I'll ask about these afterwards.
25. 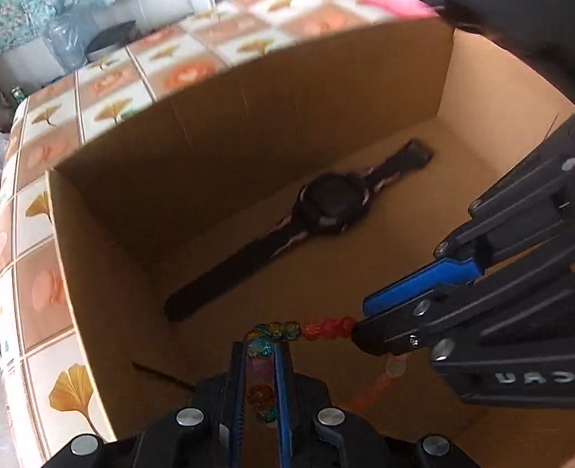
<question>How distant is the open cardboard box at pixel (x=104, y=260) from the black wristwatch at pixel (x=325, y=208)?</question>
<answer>About 14.1cm</answer>
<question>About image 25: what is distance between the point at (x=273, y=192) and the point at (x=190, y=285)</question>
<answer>About 9.0cm</answer>
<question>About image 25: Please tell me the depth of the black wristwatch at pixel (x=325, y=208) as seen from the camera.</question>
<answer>About 22.6cm</answer>
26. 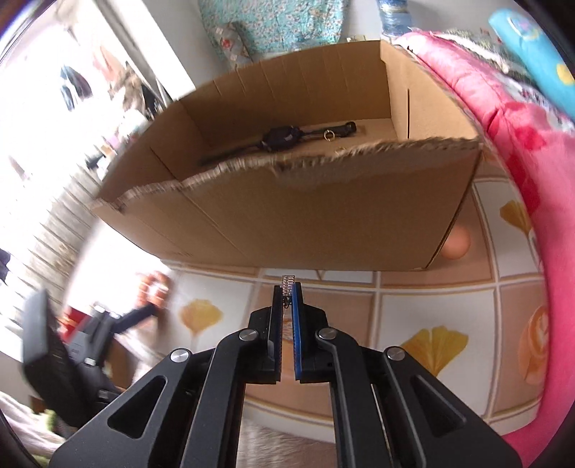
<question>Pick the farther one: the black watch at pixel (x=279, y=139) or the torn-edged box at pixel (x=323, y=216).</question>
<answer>The black watch</answer>
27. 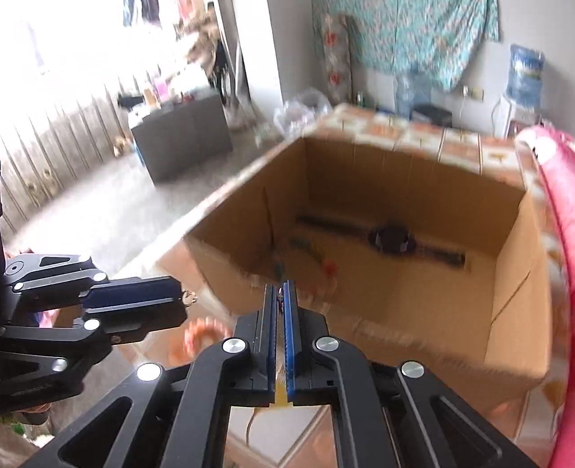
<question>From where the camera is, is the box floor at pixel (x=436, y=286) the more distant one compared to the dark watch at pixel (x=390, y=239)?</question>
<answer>No</answer>
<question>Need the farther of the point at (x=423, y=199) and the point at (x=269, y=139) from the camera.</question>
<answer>The point at (x=269, y=139)</answer>
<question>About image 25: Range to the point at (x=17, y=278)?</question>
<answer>About 23.3cm</answer>
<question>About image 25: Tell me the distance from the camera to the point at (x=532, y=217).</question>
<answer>About 9.4cm</answer>
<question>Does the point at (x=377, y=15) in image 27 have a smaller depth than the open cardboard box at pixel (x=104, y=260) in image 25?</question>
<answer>No</answer>
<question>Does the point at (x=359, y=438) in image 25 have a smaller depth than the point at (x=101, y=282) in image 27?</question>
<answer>Yes</answer>
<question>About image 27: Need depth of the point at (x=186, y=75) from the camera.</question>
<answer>About 151.0cm</answer>
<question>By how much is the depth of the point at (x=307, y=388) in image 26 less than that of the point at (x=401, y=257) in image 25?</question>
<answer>8.7cm</answer>
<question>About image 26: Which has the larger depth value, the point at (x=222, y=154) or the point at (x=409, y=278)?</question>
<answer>The point at (x=222, y=154)</answer>
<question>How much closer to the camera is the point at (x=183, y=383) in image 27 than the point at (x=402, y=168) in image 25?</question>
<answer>18.2cm</answer>
